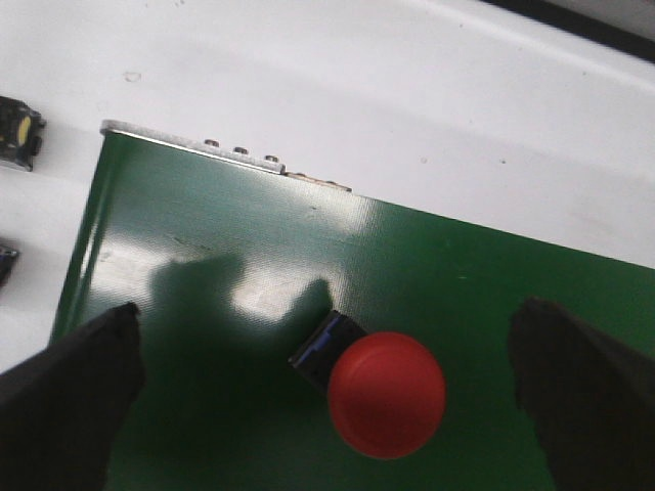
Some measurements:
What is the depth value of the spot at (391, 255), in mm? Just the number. 233
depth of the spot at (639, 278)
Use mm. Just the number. 259
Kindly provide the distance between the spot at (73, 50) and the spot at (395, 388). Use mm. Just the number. 251
